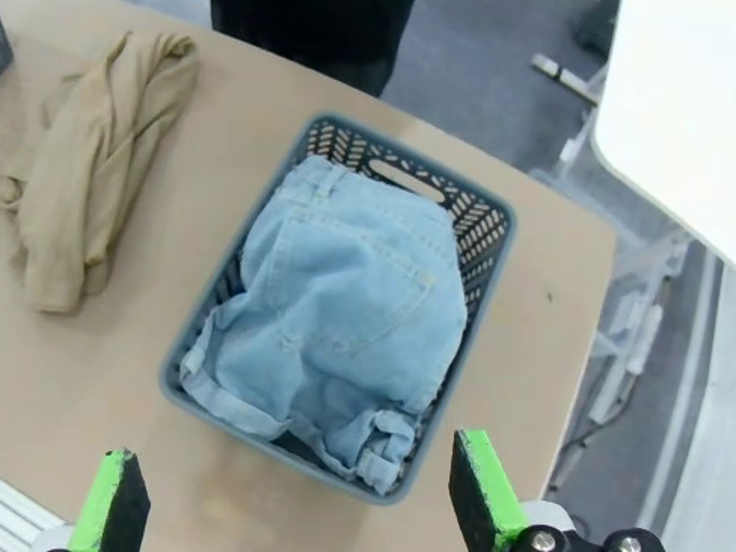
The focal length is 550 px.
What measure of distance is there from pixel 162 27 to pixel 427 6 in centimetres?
159.8

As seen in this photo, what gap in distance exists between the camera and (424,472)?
547mm

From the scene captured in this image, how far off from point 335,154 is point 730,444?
1584 millimetres

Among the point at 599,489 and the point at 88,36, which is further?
the point at 599,489

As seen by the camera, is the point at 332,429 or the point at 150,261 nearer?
the point at 332,429

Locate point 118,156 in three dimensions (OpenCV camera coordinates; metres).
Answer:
(-0.261, -0.131, 0.529)

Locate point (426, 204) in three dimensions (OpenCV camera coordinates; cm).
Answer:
(5.5, -6.8, 51.2)

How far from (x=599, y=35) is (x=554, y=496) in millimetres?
1815

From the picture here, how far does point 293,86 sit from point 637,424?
156.8 cm

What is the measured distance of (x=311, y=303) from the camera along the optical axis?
1.366ft

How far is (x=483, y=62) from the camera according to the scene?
6.327ft

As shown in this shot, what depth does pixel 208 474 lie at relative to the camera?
0.502 meters

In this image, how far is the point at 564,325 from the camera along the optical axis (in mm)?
634

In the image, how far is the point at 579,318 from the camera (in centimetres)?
64.1

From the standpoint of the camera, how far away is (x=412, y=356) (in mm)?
428

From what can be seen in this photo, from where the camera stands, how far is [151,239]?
56.0 cm

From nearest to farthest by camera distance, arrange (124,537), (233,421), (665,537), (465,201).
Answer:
1. (124,537)
2. (233,421)
3. (465,201)
4. (665,537)
